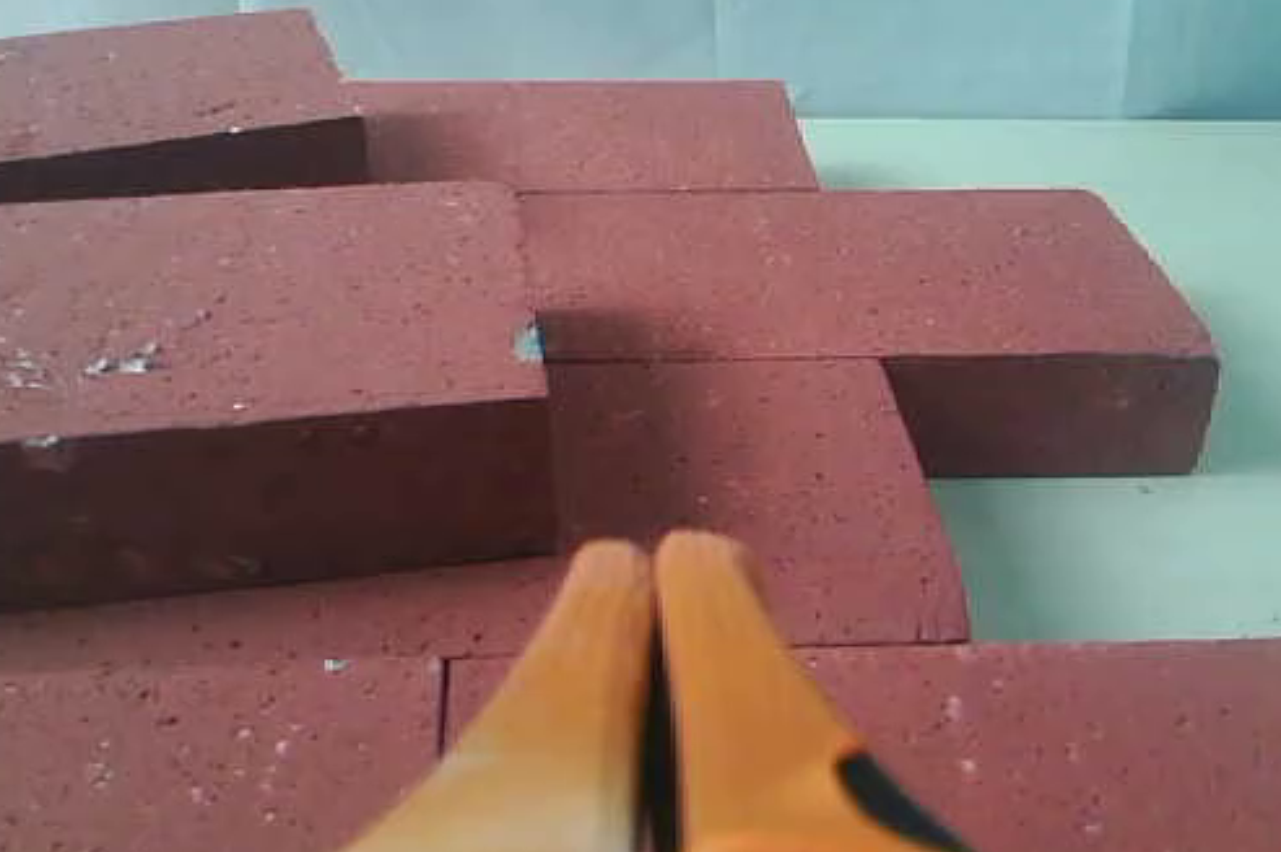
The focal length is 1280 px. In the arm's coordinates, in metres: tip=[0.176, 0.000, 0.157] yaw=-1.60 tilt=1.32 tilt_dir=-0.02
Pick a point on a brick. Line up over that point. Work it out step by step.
Brick: pixel (235, 388)
Going straight down, the gripper lands: below the picture
Gap right in the picture ≈ -0.099 m
Gap up in the picture ≈ 0.152 m
Picture right, in the arm's axes = (cos(yaw), sin(yaw)) = (cos(-1.60), sin(-1.60)) = (-0.029, -1.000)
Picture up, in the arm's axes = (-sin(yaw), cos(yaw)) = (1.000, -0.029)
Move = gap right · picture right + gap up · picture up = -0.099 · (-0.029, -1.000) + 0.152 · (1.000, -0.029) = (0.155, 0.095) m
Target = tip + move = (0.176, 0.000) + (0.155, 0.095) = (0.331, 0.095) m
Distance to move = √(0.155² + 0.095²) = 0.182 m
Lined up to begin with (within 0.02 m)? 0.182 ≥ 0.02, so no
